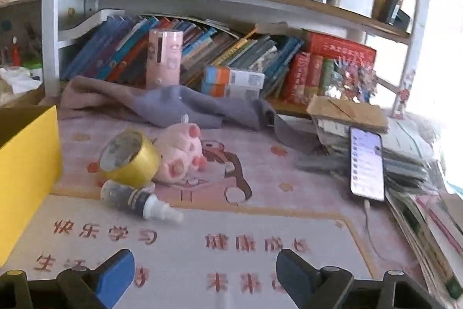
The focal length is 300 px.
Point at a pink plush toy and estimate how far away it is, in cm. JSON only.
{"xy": [179, 147], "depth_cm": 44.1}
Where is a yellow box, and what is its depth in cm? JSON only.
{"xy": [16, 142], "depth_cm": 29.4}
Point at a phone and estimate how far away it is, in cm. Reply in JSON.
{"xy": [366, 174], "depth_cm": 47.4}
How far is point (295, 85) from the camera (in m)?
0.743
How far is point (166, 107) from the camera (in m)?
0.609
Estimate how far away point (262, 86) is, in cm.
70.4
